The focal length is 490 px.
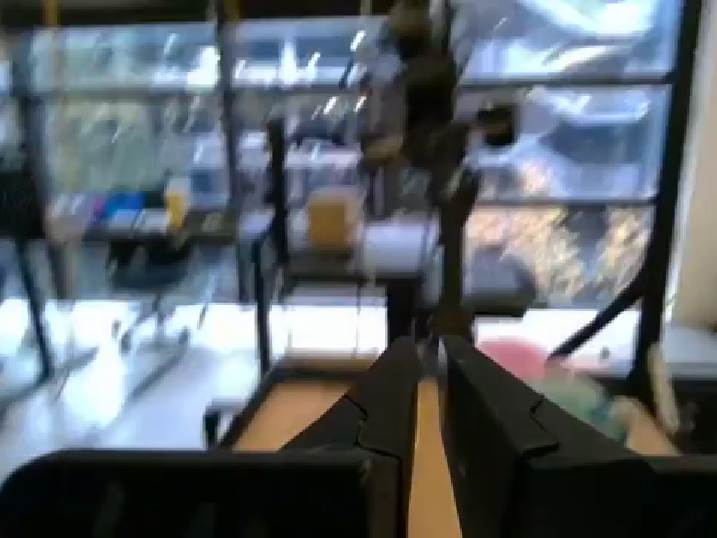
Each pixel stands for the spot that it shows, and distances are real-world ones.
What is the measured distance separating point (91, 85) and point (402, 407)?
3222 mm

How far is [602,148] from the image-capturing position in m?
2.56

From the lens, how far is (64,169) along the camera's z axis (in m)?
2.85

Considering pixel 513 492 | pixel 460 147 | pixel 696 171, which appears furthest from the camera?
pixel 696 171

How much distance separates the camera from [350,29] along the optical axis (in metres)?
2.49

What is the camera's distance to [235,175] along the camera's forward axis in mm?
2727

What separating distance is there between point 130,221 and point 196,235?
41.8 cm

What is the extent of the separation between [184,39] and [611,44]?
7.374 ft

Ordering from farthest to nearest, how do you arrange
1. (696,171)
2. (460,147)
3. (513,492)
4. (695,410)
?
(696,171) > (695,410) > (460,147) > (513,492)

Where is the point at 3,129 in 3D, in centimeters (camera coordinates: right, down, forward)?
(-193.6, -76.3, 272.9)

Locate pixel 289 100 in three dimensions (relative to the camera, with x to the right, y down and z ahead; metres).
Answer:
(-0.367, -0.896, 2.606)

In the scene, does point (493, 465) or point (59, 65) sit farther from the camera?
point (59, 65)

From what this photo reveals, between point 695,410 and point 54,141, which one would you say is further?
point 54,141

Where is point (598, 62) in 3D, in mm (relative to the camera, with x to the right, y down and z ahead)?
(1255, -1083, 2458)

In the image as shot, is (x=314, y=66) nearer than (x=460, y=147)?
No

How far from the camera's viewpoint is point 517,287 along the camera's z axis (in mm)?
1370

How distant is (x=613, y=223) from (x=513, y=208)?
56.7cm

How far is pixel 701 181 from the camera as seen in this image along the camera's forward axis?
255.2 centimetres

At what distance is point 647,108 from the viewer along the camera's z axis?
248.1cm

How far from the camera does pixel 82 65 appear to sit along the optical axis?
271.3 cm

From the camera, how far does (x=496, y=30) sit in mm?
2490

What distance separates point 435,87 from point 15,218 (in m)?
2.79

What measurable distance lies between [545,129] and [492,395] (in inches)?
110.21
